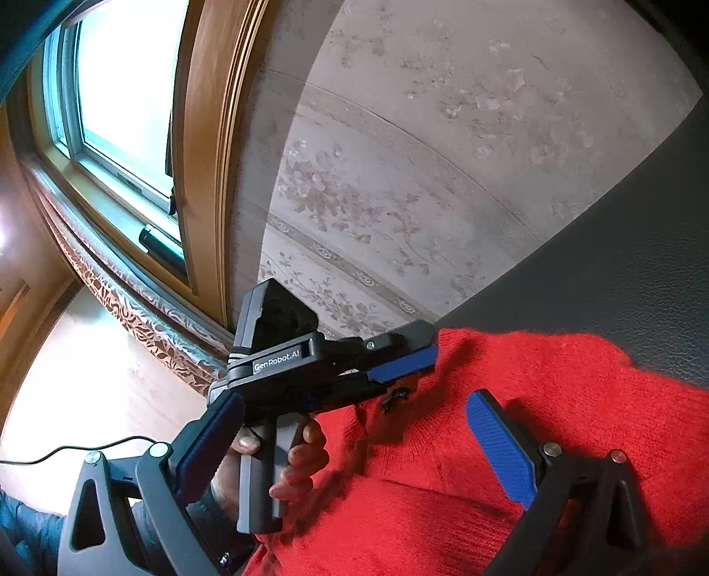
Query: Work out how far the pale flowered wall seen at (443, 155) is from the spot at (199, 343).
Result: 27.0 inches
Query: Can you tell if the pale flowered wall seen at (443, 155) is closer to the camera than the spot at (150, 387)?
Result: yes
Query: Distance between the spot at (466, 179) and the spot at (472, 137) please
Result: 1.5 inches
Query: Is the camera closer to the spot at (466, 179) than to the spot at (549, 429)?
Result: no
